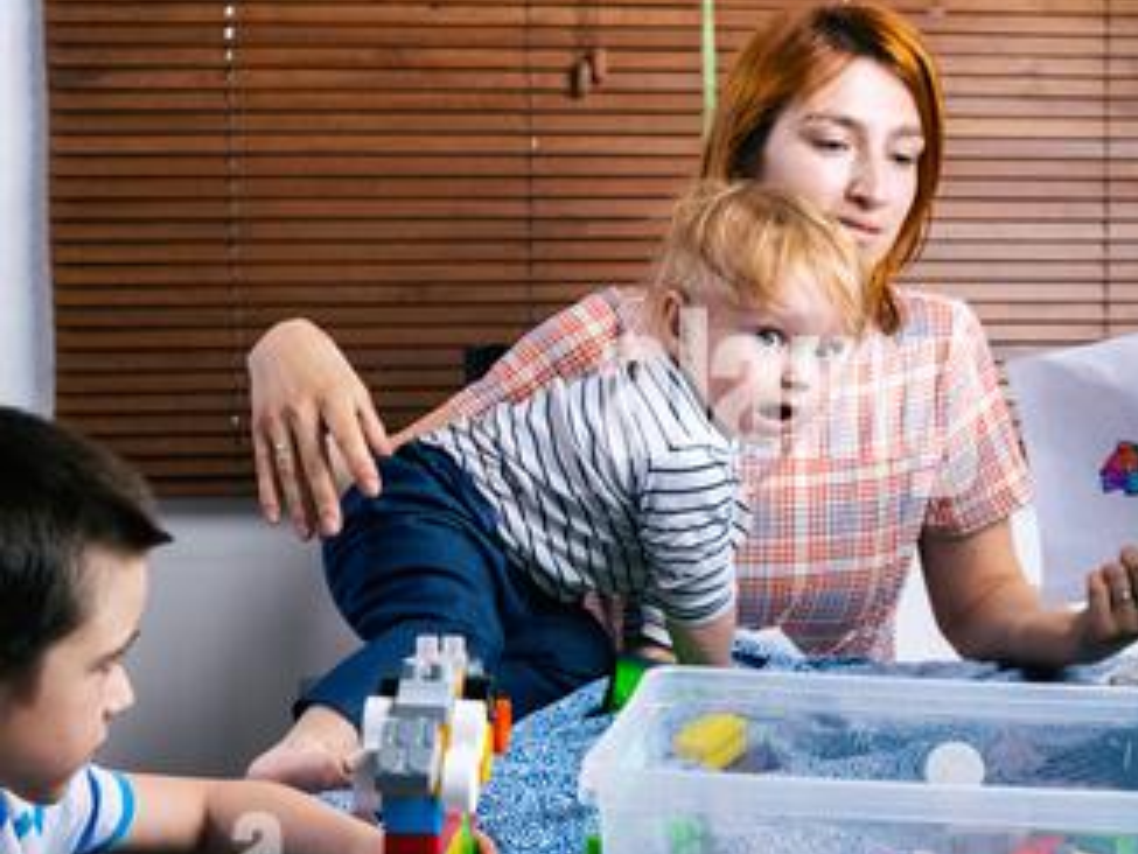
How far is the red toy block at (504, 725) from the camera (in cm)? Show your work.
Opposite edges: (501, 694), (503, 755)
True size ≈ 3.2 cm
Size in pixels = √((503 - 501)² + (755 - 694)²) = 61 px
Focal length ≈ 2070 px
Distance from the camera = focal length × true size / size in pixels = 2070 × 3.2 / 61 = 108.6 cm
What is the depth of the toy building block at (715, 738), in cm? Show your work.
Opposite edges: (672, 740), (749, 740)
True size ≈ 3.9 cm
Size in pixels = 749 - 672 = 77 px
Distance from the camera = focal length × true size / size in pixels = 2070 × 3.9 / 77 = 104.8 cm
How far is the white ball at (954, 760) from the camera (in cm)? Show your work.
Opposite edges: (924, 766), (985, 766)
True size ≈ 3.2 cm
Size in pixels = 985 - 924 = 61 px
Distance from the camera = focal length × true size / size in pixels = 2070 × 3.2 / 61 = 108.6 cm
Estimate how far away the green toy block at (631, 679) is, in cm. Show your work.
Opposite edges: (651, 659), (606, 713)
True size ≈ 4.9 cm
Size in pixels = √((651 - 606)² + (713 - 659)²) = 70 px
Distance from the camera = focal length × true size / size in pixels = 2070 × 4.9 / 70 = 144.9 cm
